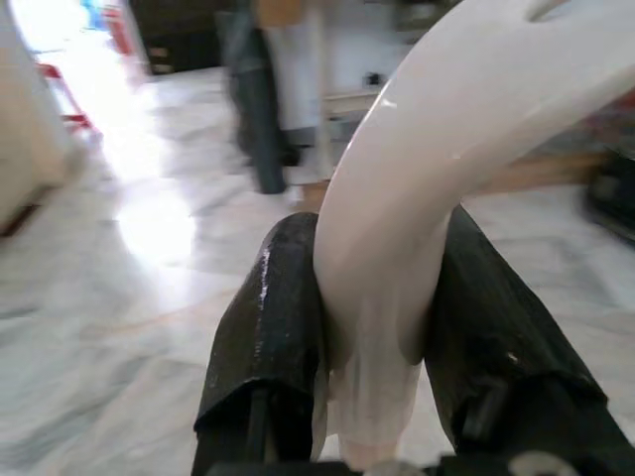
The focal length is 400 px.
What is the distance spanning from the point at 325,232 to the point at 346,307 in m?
0.013

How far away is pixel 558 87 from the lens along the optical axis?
0.218ft

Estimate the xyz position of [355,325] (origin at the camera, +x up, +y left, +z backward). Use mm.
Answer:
(-16, -6, -66)

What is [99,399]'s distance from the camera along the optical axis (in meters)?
0.914

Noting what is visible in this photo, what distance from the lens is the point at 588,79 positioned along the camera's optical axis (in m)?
0.064

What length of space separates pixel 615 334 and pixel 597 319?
0.152 ft

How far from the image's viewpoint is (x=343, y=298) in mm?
63

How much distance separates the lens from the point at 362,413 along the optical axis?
0.292ft

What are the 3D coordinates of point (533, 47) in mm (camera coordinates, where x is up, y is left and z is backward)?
(31, -37, -68)

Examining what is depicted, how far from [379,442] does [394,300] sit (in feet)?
0.201

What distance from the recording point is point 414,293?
0.062m

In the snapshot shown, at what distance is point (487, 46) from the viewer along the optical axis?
74 millimetres

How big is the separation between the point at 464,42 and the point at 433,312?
0.051 metres

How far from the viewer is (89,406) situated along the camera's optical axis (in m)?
0.902

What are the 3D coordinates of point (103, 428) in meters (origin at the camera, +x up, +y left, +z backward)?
(-0.427, 0.462, -0.862)

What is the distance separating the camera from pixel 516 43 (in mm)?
70

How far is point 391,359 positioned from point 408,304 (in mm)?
16
